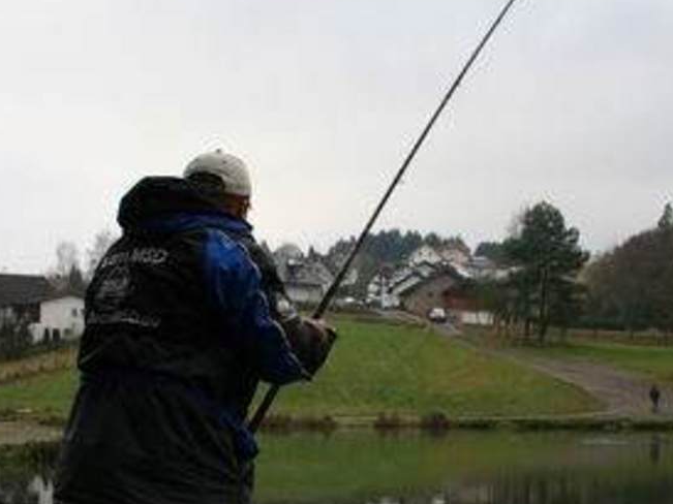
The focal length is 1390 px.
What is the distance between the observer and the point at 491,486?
3140 centimetres

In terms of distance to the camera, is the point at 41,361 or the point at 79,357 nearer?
the point at 79,357

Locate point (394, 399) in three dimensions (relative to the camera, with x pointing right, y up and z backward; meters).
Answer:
(2.39, -6.06, -57.47)

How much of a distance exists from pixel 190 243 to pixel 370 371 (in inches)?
2315

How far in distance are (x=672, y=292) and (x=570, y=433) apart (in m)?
21.7

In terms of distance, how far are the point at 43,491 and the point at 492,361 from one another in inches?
1683

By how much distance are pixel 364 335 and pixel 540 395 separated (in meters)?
15.6

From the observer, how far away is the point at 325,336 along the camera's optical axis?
3.95 m

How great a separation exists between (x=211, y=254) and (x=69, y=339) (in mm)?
68077

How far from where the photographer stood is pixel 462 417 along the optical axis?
53207 mm

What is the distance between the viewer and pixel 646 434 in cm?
4956

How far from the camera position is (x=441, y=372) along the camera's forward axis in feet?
209

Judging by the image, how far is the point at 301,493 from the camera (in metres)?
29.3

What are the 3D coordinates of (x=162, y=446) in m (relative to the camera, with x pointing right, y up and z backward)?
(-0.45, -0.50, -3.65)

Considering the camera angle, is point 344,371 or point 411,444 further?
point 344,371

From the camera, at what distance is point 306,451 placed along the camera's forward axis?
39.9 metres

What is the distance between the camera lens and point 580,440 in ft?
154

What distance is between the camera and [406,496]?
29291 millimetres

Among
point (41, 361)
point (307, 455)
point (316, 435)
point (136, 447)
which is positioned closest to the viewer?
point (136, 447)

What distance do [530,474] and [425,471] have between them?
262 cm

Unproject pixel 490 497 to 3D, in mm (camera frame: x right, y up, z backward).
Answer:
(3277, -5220, -29670)

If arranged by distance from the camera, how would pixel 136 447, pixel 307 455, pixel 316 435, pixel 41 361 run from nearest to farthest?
pixel 136 447
pixel 307 455
pixel 316 435
pixel 41 361

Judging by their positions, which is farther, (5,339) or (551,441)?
(5,339)
